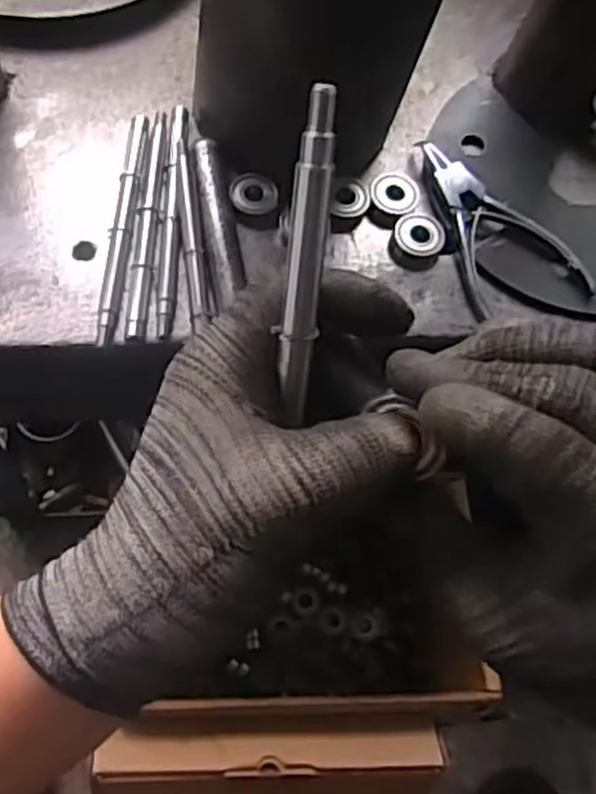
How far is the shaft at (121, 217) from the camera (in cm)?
48.3
